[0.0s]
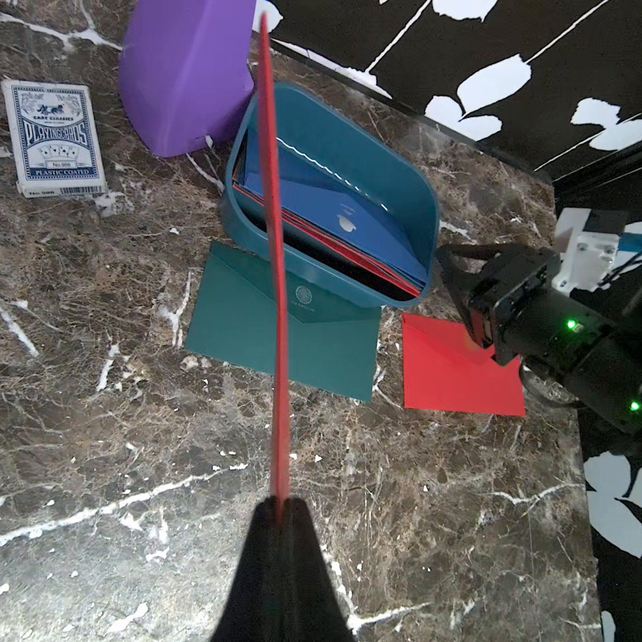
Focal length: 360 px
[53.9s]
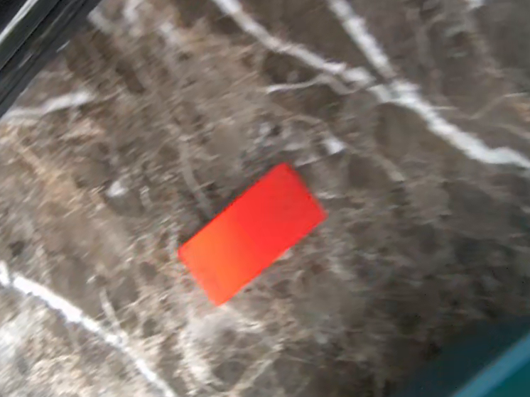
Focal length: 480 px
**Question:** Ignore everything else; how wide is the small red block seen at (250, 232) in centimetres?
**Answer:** It measures about 3.0 cm.

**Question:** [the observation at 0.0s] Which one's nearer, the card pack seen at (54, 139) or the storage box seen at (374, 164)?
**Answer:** The card pack is closest.

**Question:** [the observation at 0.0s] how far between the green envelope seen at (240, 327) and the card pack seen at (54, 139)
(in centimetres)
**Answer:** It's about 22.6 cm.

